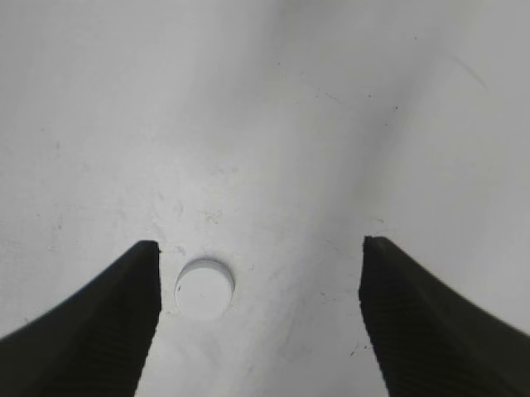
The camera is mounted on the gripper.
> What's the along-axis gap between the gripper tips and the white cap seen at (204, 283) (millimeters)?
Around 121 mm to go.
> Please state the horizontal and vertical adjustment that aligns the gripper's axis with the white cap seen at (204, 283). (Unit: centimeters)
To center the white cap seen at (204, 283) on the tool axis, the gripper moves 3.7 cm to the left and 9.9 cm down.
